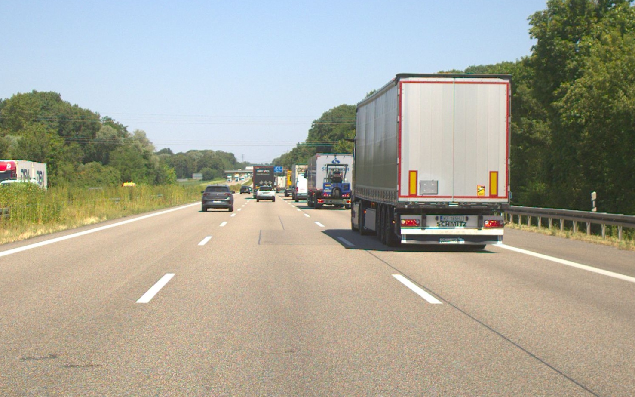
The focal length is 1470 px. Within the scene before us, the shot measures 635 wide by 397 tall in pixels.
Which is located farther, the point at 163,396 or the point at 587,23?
the point at 587,23

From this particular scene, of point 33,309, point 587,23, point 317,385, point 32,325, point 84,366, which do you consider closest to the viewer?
point 317,385

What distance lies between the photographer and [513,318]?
55.4 feet

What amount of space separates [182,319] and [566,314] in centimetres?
464

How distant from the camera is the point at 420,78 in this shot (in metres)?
32.1

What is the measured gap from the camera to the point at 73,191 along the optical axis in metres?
55.4

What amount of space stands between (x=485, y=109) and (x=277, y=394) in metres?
22.1

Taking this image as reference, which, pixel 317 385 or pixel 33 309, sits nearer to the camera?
pixel 317 385

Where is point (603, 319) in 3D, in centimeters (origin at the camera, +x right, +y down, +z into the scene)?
(327, 138, 1691)

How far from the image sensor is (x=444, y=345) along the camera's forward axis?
14219 millimetres

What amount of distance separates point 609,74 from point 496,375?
139ft

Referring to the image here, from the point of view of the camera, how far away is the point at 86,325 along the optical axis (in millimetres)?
15646

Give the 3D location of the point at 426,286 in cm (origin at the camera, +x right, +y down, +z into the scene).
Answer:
(160, 128, 2173)

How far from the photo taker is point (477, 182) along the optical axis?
32.1 meters

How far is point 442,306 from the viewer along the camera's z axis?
59.8 feet

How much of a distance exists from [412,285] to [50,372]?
10826 mm

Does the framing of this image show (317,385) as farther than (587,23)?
No

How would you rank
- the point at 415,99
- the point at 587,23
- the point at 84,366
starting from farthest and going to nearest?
1. the point at 587,23
2. the point at 415,99
3. the point at 84,366

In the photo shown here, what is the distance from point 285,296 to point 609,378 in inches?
329

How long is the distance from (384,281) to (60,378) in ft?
38.8

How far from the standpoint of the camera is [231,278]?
76.9ft

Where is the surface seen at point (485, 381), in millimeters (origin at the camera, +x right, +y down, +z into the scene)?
(1299, 1410, 11446)

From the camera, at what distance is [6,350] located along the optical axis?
1314 cm
